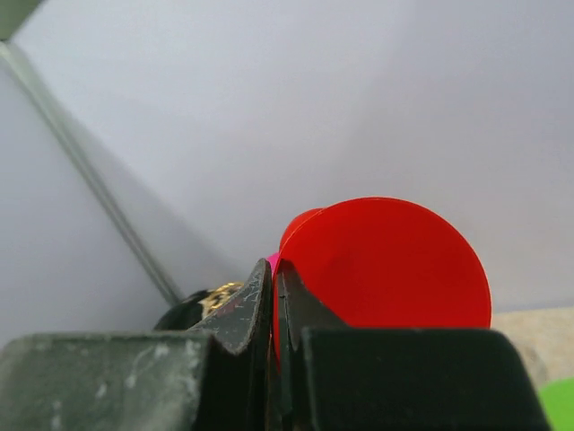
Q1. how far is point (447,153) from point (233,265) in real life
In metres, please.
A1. 0.578 m.

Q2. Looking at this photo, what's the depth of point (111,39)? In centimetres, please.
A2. 75.0 cm.

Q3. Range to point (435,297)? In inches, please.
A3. 5.9 in.

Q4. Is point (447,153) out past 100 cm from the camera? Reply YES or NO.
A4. NO.

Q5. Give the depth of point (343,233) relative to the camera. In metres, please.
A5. 0.157 m.

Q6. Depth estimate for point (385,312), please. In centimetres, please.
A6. 15.9 cm.

